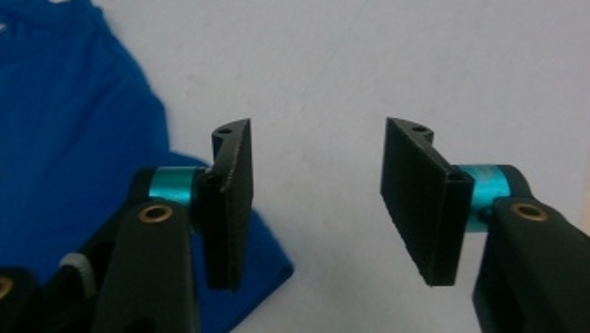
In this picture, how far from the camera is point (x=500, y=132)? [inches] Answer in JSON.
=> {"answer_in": 6.6}
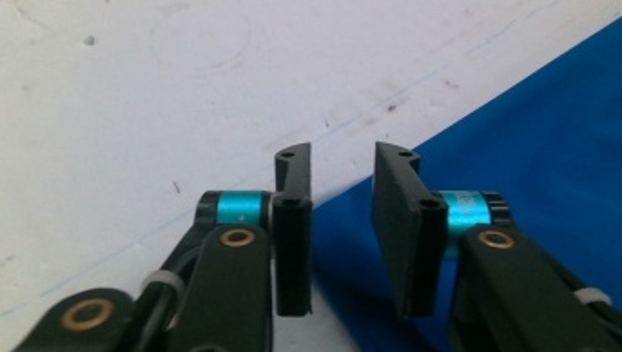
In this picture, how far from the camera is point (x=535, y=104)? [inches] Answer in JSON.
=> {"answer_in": 6.6}
